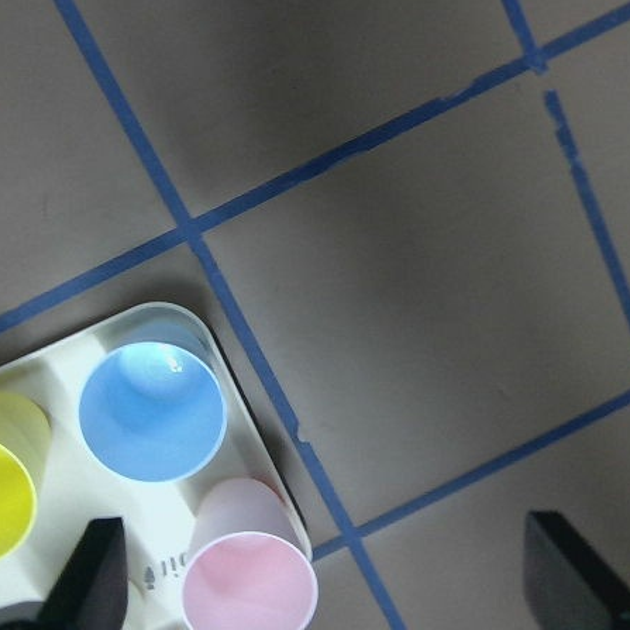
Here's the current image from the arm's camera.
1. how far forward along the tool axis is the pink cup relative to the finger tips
roughly 23.9 cm
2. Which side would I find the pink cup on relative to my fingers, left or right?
left
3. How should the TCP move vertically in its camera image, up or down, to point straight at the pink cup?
down
